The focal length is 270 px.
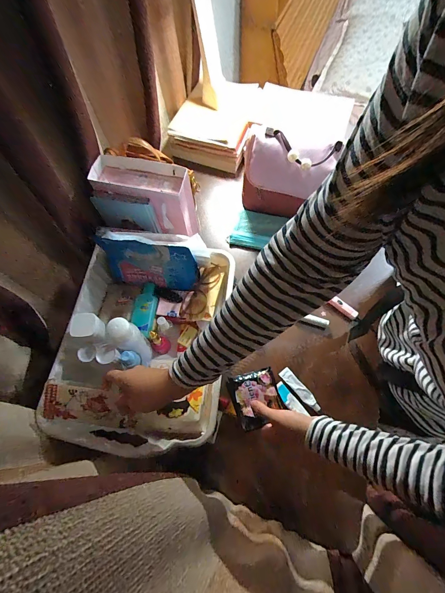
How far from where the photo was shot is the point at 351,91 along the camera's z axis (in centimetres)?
126.5

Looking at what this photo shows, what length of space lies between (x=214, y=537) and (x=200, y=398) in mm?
185

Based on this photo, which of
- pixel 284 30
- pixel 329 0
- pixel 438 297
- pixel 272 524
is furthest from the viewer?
pixel 329 0

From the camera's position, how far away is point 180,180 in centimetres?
58.0

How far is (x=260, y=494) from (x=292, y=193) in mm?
679

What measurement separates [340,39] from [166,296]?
6.107 feet

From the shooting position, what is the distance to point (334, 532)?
19.80 inches

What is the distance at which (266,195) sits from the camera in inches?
26.52

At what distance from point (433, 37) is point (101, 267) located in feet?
1.76

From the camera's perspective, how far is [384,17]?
1.53 meters

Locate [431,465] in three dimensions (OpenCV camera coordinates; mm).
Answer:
(242, 196, 317)

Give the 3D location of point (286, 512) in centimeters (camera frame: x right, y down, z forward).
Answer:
(12.6, 42.7, 54.1)

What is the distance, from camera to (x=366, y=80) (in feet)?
4.15

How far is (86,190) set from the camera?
54.0 cm

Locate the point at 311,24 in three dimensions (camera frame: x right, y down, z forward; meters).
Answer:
(0.420, -1.284, 1.291)

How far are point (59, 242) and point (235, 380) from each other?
0.47 meters

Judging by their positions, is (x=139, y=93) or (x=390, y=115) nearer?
(x=390, y=115)

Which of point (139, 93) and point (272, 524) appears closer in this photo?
point (272, 524)

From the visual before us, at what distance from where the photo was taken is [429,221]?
210 millimetres

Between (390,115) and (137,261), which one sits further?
(137,261)

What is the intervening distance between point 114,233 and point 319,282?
407mm

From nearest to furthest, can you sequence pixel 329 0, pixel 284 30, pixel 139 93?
1. pixel 139 93
2. pixel 284 30
3. pixel 329 0

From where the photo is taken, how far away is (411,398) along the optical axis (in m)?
0.43
